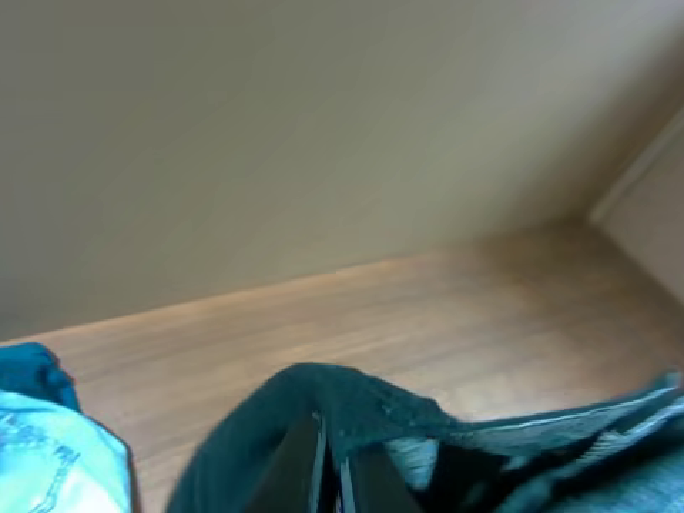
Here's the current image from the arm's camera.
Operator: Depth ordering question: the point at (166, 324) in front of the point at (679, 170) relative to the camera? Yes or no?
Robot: yes
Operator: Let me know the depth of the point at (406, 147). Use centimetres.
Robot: ~69.3cm
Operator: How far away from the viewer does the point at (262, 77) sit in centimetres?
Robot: ~51.8cm
